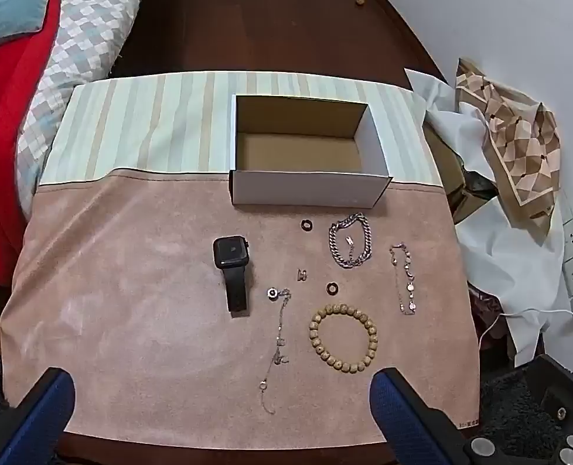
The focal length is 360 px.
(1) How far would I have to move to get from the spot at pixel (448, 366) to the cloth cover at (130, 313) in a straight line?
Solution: 14.7 inches.
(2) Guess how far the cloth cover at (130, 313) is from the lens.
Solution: 13.9 inches.
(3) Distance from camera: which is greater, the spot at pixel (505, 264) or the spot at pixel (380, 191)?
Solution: The spot at pixel (505, 264).
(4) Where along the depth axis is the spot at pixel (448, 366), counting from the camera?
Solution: 14.9 inches.
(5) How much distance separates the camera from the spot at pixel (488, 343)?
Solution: 33.7 inches.
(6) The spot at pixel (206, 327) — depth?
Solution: 14.2 inches.
